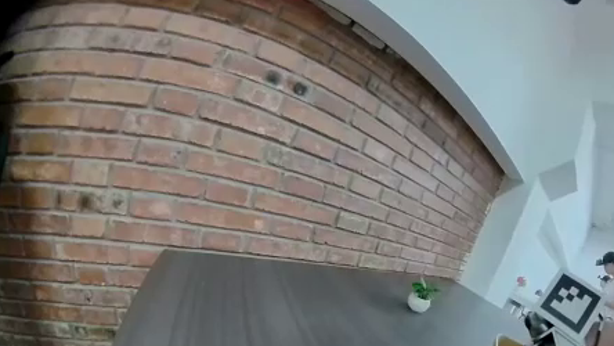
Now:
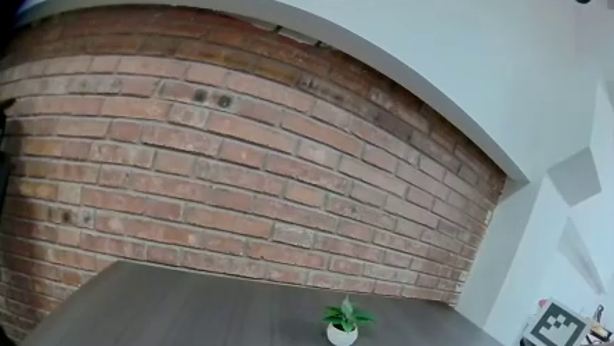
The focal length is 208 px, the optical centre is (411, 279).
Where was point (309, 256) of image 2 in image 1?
[363, 241]
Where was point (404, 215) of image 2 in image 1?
[433, 207]
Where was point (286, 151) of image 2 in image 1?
[354, 147]
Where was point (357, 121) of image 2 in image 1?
[409, 126]
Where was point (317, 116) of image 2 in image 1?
[380, 119]
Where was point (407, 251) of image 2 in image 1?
[432, 236]
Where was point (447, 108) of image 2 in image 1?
[477, 124]
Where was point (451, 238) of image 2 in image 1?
[462, 226]
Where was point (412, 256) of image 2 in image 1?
[435, 241]
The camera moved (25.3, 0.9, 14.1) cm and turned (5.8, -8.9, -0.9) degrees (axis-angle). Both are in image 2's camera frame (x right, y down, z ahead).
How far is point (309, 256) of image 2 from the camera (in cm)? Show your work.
Match in image 1: (363, 241)
Lens distortion: too large to triangulate
Depth by eye ~ 58.4 cm
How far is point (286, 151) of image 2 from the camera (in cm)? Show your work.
Match in image 1: (354, 147)
Lens distortion: too large to triangulate
Depth by eye ~ 44.5 cm
